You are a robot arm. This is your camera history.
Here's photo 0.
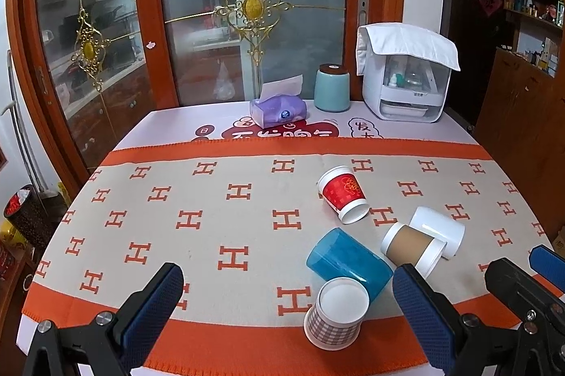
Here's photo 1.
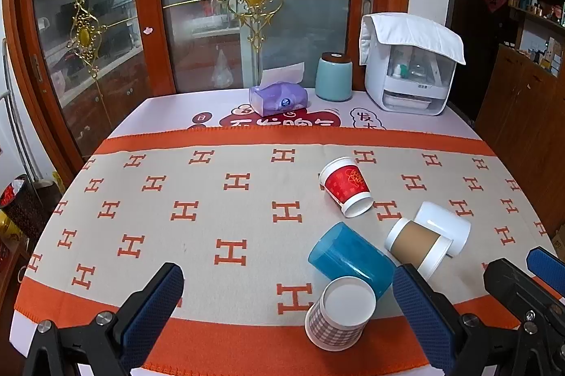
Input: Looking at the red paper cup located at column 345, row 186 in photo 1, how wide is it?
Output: 0.058 meters
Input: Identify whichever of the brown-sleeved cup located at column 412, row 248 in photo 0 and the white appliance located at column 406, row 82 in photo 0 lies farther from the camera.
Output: the white appliance
